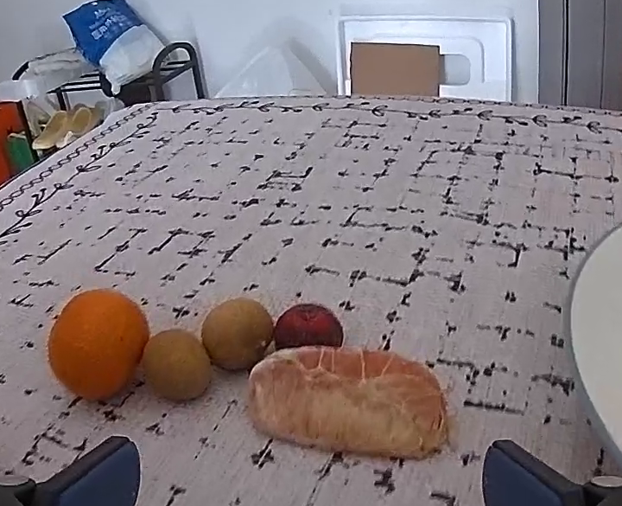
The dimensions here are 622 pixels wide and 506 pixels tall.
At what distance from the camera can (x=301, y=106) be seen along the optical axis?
49.1cm

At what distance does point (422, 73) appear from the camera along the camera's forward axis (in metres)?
1.637

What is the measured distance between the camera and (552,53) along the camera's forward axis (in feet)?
4.986

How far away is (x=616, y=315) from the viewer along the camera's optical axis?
0.670 ft

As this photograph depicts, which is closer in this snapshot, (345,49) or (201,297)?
(201,297)

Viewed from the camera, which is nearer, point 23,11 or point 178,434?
point 178,434

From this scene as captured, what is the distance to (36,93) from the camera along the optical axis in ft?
6.310

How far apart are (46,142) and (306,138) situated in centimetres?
186.3

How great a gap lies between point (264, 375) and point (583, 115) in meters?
0.325

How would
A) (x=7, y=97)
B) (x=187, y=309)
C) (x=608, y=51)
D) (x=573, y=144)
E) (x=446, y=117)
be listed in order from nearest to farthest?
(x=187, y=309) → (x=573, y=144) → (x=446, y=117) → (x=608, y=51) → (x=7, y=97)

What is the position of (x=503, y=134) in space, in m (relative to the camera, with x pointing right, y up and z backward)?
(0.126, 0.079, -0.409)

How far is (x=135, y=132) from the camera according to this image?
1.640 feet

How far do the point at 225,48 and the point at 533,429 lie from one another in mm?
1846

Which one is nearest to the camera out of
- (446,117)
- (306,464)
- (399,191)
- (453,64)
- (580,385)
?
(580,385)

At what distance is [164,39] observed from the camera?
1.940 metres

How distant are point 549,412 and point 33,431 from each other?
0.193m

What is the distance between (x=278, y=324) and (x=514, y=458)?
5.45 inches

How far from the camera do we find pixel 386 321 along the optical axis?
25.9 centimetres

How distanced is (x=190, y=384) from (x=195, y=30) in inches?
72.38

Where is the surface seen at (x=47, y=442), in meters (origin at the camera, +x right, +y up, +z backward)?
(-0.100, -0.071, -0.224)

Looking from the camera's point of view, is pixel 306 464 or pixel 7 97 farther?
pixel 7 97

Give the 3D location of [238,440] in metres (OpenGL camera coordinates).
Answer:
(-0.025, -0.065, -0.216)

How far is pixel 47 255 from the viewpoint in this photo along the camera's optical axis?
0.344 meters
